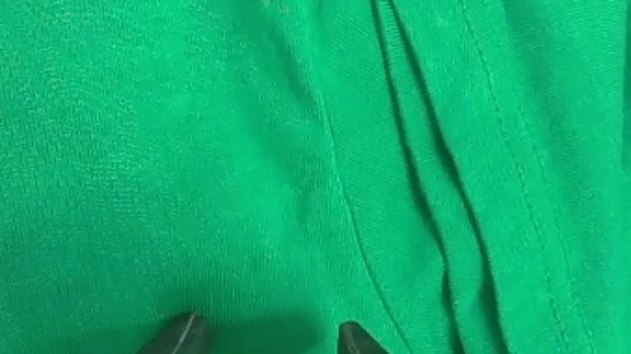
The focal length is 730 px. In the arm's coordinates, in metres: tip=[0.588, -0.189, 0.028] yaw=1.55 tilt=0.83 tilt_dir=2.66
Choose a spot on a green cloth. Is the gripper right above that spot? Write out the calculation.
Green cloth: at (442, 71)
Where the gripper would land: (260, 330)
Gap right in the picture: about 0.044 m
Gap up in the picture: about 0.054 m
Picture right, in the arm's axes = (cos(yaw), sin(yaw)) = (cos(1.55), sin(1.55)) = (0.021, 1.000)
Picture up, in the arm's axes = (-sin(yaw), cos(yaw)) = (-1.000, 0.021)
Move = gap right * picture right + gap up * picture up = 0.044 * (0.021, 1.000) + 0.054 * (-1.000, 0.021) = (-0.053, 0.045) m
Target = tip + move = (0.588, -0.189) + (-0.053, 0.045) = (0.535, -0.144) m
Length of the move = sqrt((-0.053)^2 + 0.045^2) = 0.070 m
Lined up (within 0.02 m)? 0.070 >= 0.02, so no
